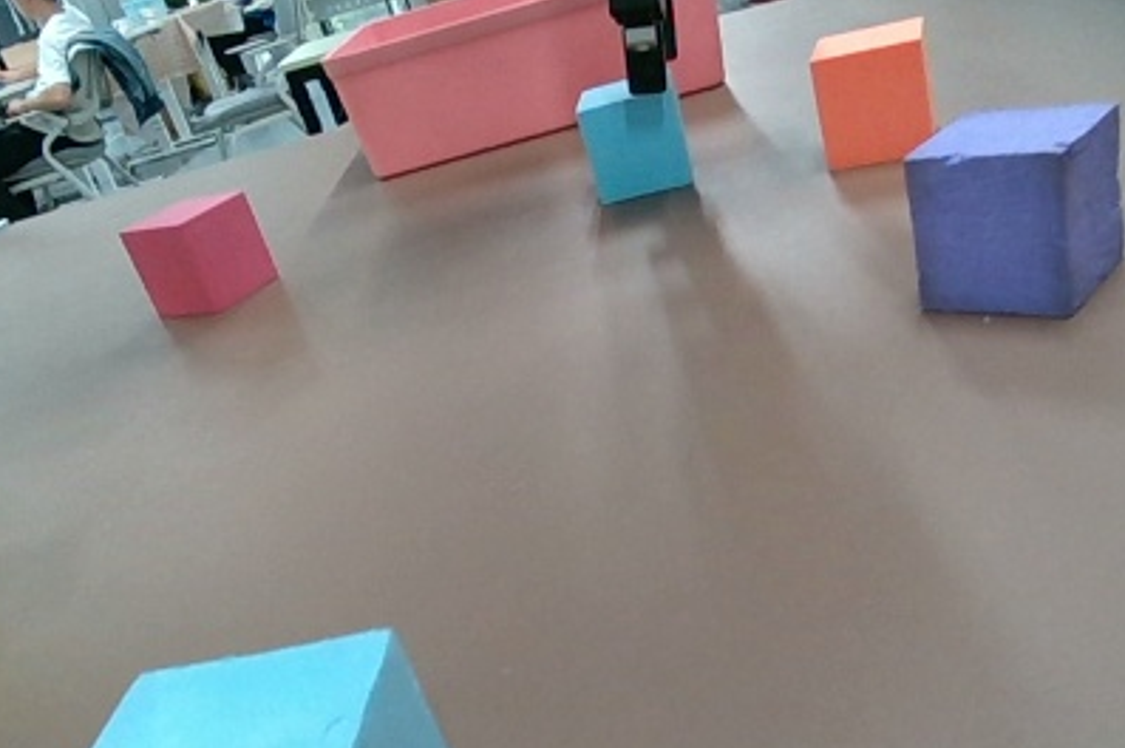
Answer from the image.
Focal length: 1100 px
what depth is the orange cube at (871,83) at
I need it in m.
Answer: About 0.599 metres
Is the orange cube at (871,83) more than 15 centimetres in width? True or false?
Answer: False
